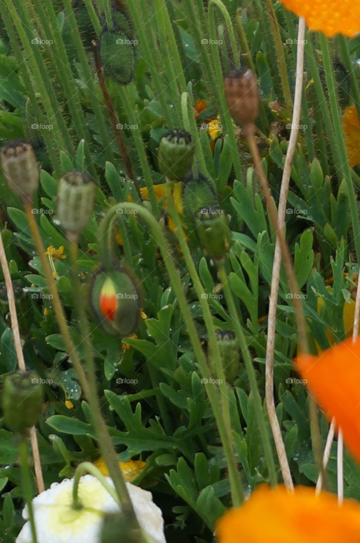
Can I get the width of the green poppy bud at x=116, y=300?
16 mm
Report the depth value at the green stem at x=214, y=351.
320 mm
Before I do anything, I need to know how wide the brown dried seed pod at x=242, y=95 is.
9 mm
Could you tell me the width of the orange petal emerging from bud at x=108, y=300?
6 mm
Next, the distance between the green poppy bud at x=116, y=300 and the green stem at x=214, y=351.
42 mm
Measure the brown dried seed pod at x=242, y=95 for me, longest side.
15 mm
